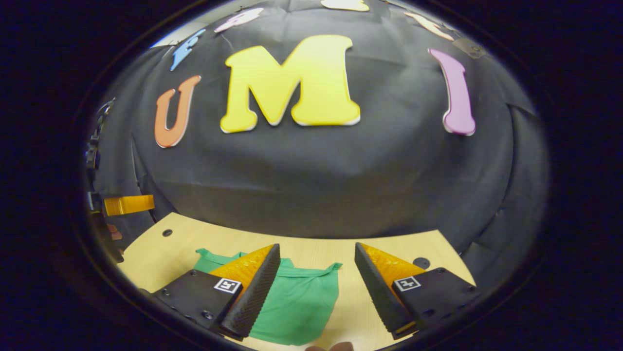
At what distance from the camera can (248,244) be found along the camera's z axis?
39.9 cm

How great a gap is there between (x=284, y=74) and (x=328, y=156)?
9.74 inches

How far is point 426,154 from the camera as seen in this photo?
1.003ft

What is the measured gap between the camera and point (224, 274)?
0.248 ft

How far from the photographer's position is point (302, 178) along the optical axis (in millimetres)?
360

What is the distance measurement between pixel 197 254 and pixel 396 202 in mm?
590

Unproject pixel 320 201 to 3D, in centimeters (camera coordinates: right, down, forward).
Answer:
(2.0, 6.1, 38.1)

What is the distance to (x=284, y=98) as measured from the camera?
0.995 ft

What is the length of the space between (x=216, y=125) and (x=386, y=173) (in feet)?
1.49

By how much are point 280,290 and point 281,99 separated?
47.6cm

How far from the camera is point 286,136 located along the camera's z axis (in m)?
0.33

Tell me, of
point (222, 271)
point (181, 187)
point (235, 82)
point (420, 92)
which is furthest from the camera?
point (181, 187)

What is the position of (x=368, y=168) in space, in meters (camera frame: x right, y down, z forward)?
(0.126, -0.027, 0.336)

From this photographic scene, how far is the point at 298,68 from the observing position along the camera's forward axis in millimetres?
275

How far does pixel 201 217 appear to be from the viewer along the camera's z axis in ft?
1.55

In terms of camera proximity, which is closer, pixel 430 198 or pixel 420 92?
pixel 420 92

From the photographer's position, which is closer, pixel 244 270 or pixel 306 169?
pixel 244 270

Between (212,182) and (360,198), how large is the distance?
0.42 metres

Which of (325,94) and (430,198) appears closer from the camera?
(325,94)

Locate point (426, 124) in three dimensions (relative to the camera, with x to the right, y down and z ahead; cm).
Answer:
(27.1, -14.8, 27.8)

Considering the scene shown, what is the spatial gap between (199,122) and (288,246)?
486 millimetres

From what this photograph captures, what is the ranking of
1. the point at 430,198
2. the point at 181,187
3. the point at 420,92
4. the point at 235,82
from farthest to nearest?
the point at 181,187
the point at 430,198
the point at 235,82
the point at 420,92

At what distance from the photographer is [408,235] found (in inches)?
15.85
